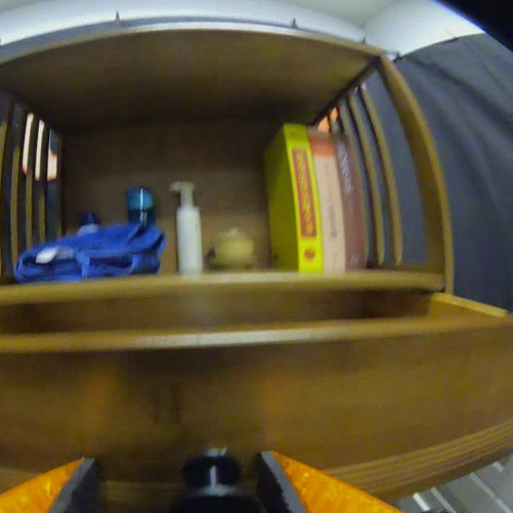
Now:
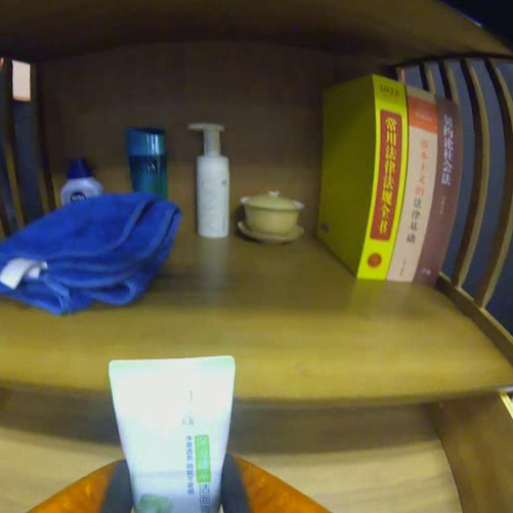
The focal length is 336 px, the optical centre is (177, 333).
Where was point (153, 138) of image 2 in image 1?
[144, 194]
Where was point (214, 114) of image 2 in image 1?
[188, 177]
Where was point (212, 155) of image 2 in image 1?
[187, 206]
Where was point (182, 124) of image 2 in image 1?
[165, 186]
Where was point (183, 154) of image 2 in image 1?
[166, 210]
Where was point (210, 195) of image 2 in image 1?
[187, 236]
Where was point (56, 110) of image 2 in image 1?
[75, 178]
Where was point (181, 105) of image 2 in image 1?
[164, 173]
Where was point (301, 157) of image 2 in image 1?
[253, 206]
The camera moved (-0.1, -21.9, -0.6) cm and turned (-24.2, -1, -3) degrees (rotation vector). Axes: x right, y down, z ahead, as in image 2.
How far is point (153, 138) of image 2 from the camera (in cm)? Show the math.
Match in image 1: (144, 194)
Lens distortion: too large to triangulate
Estimated depth ≈ 44.4 cm
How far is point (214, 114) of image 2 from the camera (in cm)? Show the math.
Match in image 1: (188, 177)
Lens distortion: too large to triangulate
Estimated depth ≈ 44.8 cm
